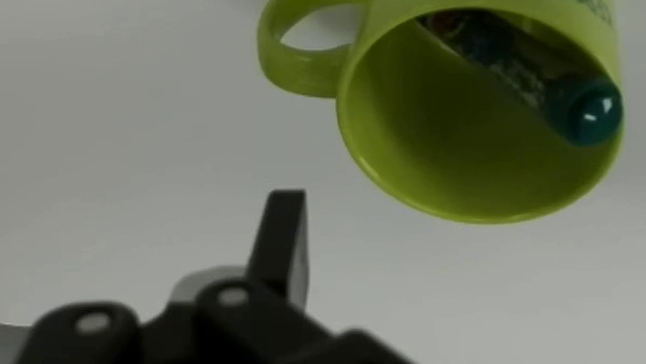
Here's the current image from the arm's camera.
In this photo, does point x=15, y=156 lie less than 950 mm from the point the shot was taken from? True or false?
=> True
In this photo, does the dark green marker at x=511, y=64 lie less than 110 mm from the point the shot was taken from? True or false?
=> False
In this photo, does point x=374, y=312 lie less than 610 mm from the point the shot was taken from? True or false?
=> True
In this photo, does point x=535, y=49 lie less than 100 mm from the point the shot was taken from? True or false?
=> False
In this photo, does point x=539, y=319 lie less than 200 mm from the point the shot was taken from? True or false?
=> False
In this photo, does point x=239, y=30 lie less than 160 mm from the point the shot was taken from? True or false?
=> False
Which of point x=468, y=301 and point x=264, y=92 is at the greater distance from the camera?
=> point x=468, y=301
